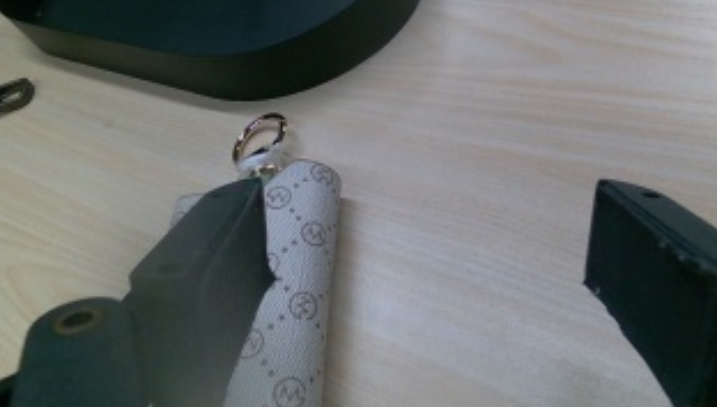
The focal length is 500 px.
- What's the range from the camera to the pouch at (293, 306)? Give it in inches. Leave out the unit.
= 5.8
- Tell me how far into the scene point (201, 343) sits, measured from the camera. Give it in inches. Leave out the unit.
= 2.7
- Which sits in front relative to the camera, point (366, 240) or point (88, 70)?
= point (366, 240)
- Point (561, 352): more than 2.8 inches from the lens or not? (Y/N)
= Y
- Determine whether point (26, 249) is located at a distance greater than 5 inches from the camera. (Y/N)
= Y
